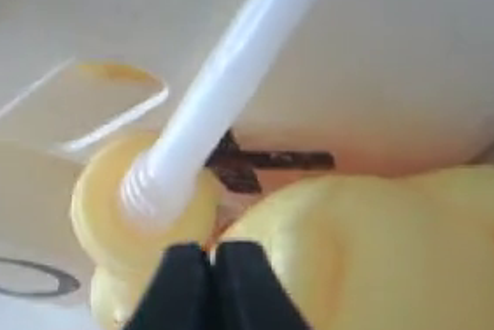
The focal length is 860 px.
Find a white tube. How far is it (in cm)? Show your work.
Pixel: (158, 188)
Opposite edges: (201, 70), (247, 99)
Span in the image = √((247 − 201)² + (99 − 70)²) = 54 px
True span ≈ 1.3 cm
Distance from the camera = focal length × true span ÷ span in the image = 860 × 1.3 ÷ 54 = 20.7 cm
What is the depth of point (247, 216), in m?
0.209
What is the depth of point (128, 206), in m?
0.223
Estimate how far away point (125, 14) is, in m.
0.183
